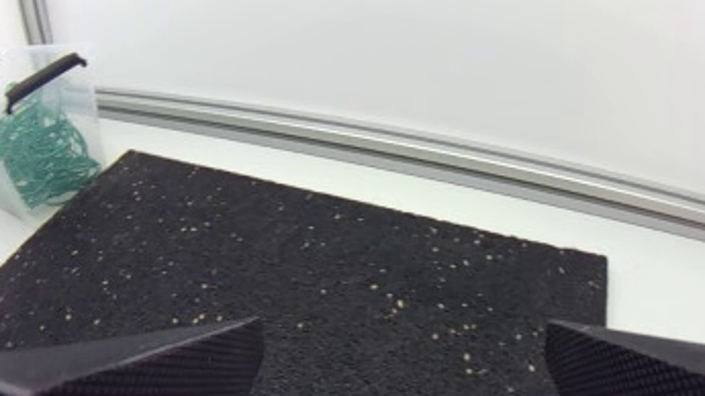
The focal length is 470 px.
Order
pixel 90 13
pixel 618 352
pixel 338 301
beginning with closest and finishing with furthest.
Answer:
pixel 618 352
pixel 338 301
pixel 90 13

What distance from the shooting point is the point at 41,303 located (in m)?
0.378

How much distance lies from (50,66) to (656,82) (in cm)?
65.6

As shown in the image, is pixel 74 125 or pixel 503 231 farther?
pixel 74 125

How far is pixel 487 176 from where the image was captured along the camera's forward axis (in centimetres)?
50.6

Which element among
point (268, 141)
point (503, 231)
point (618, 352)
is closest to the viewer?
point (618, 352)

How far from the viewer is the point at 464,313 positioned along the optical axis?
35.7 centimetres

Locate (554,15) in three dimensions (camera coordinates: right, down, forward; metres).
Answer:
(0.198, -0.187, 0.410)

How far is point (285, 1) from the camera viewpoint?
0.523 metres

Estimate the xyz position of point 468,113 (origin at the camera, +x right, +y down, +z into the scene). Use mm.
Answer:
(132, -98, 515)

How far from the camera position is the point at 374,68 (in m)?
0.530

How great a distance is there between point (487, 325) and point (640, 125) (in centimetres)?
28.7

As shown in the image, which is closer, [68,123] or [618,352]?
[618,352]

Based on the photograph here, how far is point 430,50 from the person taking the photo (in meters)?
0.490

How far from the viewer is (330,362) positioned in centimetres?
32.9

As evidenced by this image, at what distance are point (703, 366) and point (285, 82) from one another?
590 mm

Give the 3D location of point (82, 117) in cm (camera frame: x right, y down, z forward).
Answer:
(-34.5, -10.3, 51.4)

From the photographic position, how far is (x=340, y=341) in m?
0.343

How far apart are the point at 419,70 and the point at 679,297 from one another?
0.370m

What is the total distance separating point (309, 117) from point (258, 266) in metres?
0.243

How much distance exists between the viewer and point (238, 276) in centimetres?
40.3

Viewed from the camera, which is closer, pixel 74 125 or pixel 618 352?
pixel 618 352

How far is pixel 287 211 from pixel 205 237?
0.289 feet
